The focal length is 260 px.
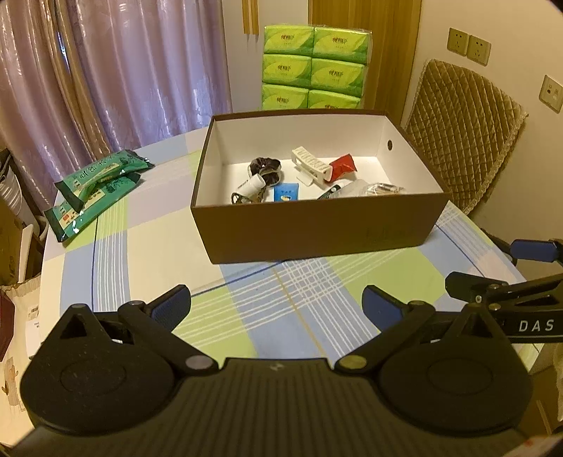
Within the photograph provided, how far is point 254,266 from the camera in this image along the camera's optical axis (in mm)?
366

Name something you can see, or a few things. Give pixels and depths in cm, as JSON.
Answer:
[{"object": "dark fabric scrunchie", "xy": [264, 168], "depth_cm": 44.7}, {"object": "white ribbed plastic clip", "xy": [311, 163], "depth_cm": 44.9}, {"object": "small blue sachet", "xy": [286, 192], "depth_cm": 44.9}, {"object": "round worktop", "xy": [140, 246], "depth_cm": 38.8}, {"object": "red wrapper", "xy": [343, 165], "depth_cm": 45.9}]

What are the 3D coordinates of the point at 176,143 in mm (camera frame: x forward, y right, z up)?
(591, -248, 197)

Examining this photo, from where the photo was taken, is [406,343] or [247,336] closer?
[406,343]

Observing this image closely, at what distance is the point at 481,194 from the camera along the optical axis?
2.183 feet

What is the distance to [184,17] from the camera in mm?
927

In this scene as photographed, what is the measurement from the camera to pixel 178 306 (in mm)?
114

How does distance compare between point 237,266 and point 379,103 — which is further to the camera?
point 379,103

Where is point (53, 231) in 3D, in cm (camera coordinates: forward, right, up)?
(37.7, -44.3, -1.5)

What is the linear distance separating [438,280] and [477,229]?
0.558 feet

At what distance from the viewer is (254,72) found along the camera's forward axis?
97.6 centimetres

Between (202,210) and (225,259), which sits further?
(225,259)

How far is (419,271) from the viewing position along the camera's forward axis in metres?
0.35

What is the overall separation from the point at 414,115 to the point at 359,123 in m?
0.56

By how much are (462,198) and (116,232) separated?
1.00 meters

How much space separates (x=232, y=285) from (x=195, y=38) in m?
1.28

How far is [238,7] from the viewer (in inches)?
31.91

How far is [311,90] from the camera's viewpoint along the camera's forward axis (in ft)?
1.89
